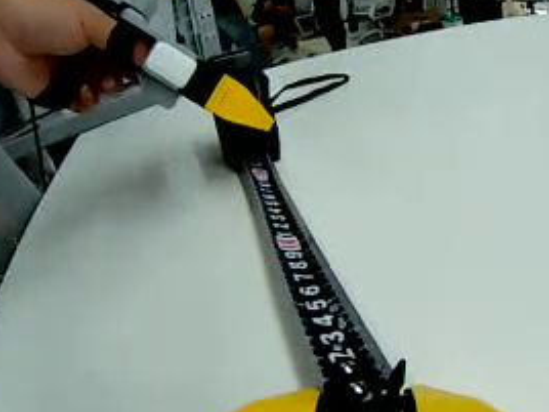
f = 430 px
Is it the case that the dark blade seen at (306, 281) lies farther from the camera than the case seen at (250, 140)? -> no
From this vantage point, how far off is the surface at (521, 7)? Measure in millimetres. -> 4289 millimetres
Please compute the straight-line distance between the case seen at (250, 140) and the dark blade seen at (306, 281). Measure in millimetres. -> 162 millimetres
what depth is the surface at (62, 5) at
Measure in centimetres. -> 24 centimetres
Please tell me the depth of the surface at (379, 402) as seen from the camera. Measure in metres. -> 0.11 metres
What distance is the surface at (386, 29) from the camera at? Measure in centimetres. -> 440 centimetres
